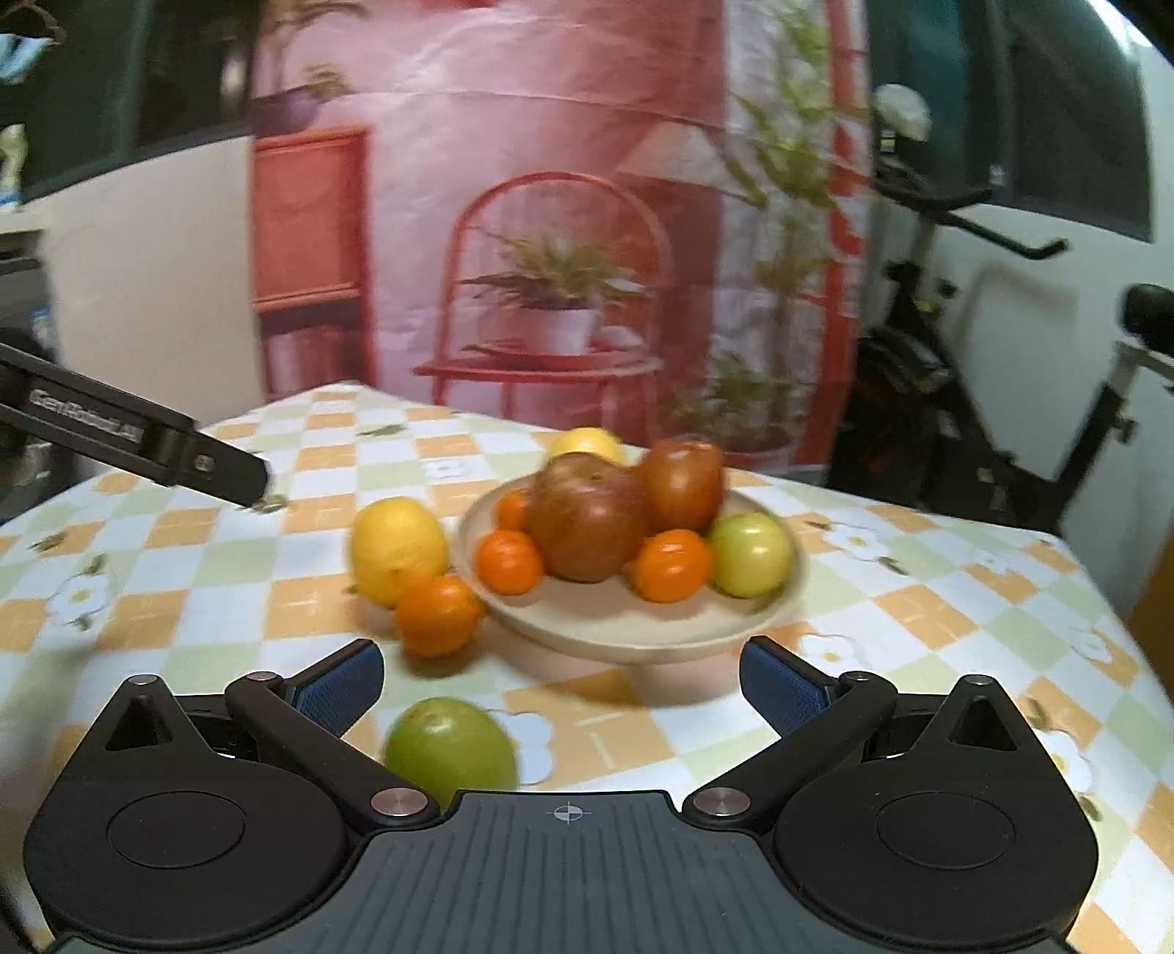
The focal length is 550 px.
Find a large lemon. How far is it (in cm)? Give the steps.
Location: (397, 541)
Endpoints: (353, 575), (436, 518)
Apparent span = √((436 - 353)² + (575 - 518)²) = 101 px
True span ≈ 5.0 cm
Depth = focal length × true span / apparent span = 550 × 5.0 / 101 = 27.2 cm
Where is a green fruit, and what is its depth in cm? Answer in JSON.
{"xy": [752, 548], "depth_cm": 27.2}
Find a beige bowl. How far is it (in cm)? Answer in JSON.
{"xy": [593, 621], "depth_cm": 26.9}
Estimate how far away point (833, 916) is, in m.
0.04
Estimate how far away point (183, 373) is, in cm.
102.5
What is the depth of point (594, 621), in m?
0.27
